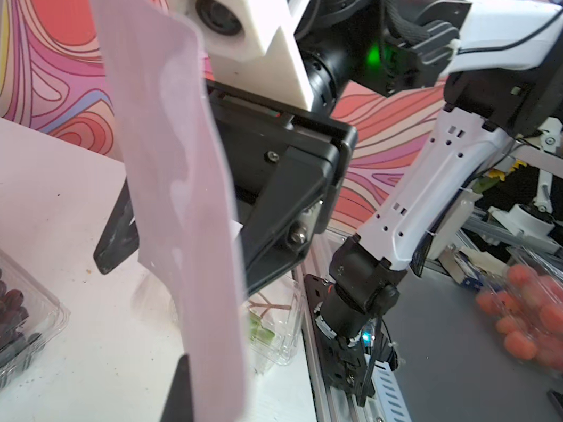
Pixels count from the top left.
[request] What's the distance to the point at (482, 43) from the camera position? Tell me briefly.
[reply] 36.0 cm from the camera.
[request] Work out how far the point at (469, 276) is from the camera's viewpoint. Tell me briefly.
[reply] 93.3 cm.
[request] Compare the depth of the point at (340, 81) and the point at (157, 395); which is closer to the camera? Tell me briefly.
[reply] The point at (340, 81) is closer.
[request] For this image, determine the depth of the point at (22, 380). Tell me briefly.
[reply] Approximately 32.1 cm.
